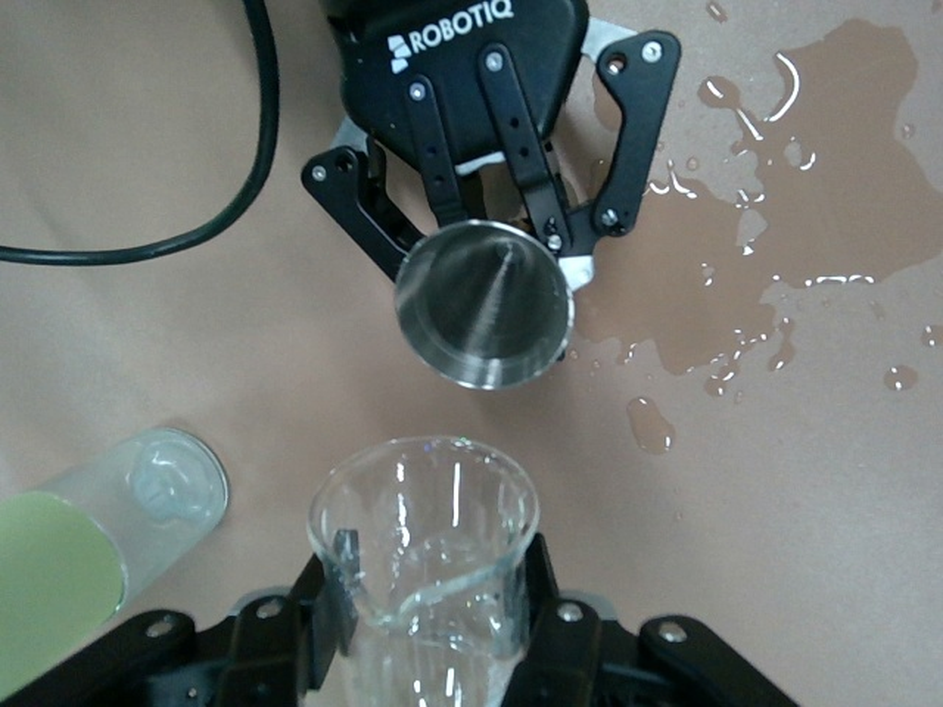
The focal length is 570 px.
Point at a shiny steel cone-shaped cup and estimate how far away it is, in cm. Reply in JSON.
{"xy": [482, 293], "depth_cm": 16.0}
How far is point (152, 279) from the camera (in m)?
0.310
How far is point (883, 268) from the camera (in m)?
0.244
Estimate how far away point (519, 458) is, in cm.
29.8
